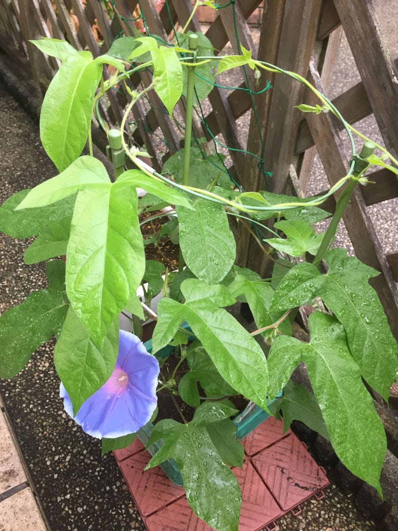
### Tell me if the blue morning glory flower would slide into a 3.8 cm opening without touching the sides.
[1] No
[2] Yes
[1]

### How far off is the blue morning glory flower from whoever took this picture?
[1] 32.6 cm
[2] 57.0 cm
[2]

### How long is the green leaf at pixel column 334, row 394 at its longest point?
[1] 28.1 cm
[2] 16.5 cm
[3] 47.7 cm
[2]

